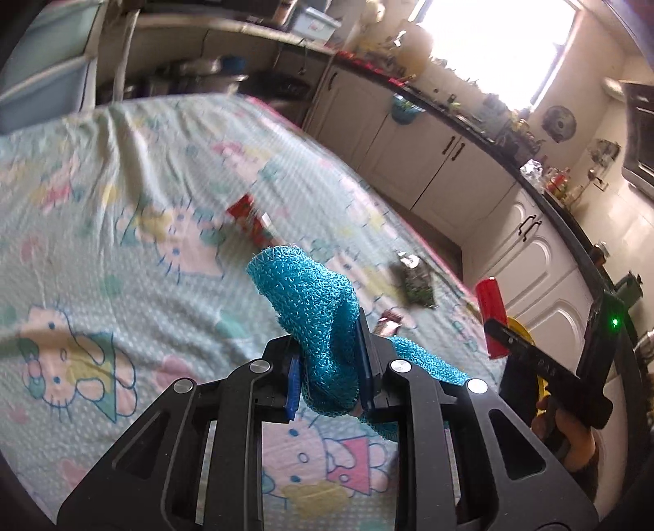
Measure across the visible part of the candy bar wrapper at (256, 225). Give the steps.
Real size ≈ 2.8 cm
Endpoints: (246, 235), (268, 216)
Size in pixels = √((268 - 246)² + (235 - 216)²) = 29 px
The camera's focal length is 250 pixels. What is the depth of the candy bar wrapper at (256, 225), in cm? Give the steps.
Depth = focal length · real size / size in pixels = 250 · 2.8 / 29 = 24.1 cm
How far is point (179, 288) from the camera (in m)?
0.177
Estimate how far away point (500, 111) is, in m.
1.253
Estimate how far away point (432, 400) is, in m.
0.058
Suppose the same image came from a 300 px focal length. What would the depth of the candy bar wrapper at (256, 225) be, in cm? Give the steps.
Depth = focal length · real size / size in pixels = 300 · 2.8 / 29 = 29.0 cm
